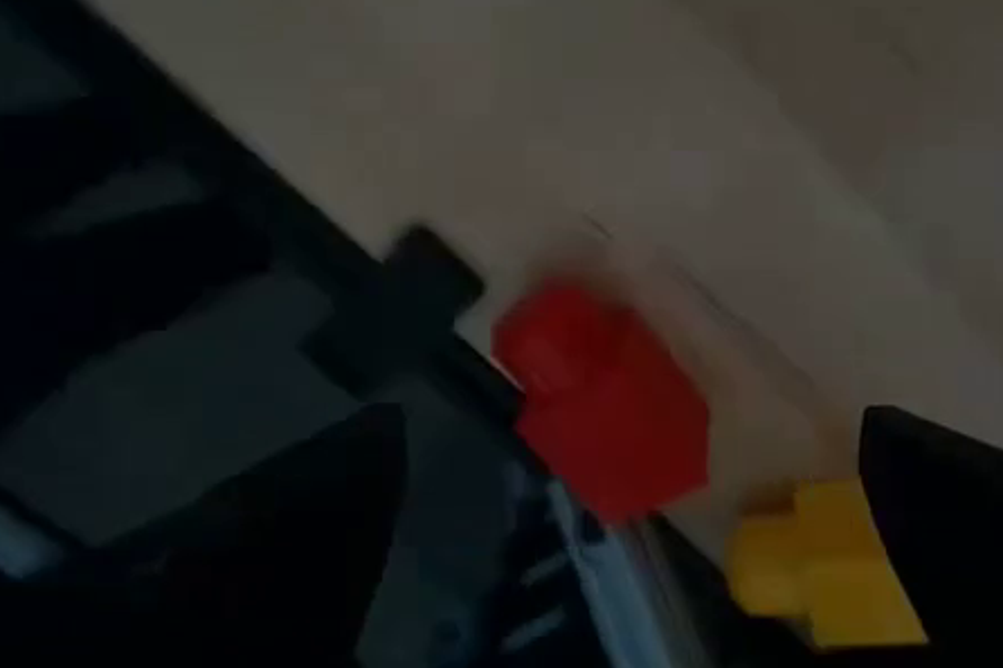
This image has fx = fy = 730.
Input: I need the width of the red block at [606, 399]. In cm, please. Number only.
Output: 4.1
Input: how long is the red block at [606, 399]
In cm, please. Number only.
Output: 6.3
Input: So how far away from us is the yellow block at [815, 561] in this picture, in cm? Number only.
Output: 18.9
Input: Depth estimate for the red block at [606, 399], please. In cm, please. Number only.
Output: 17.0
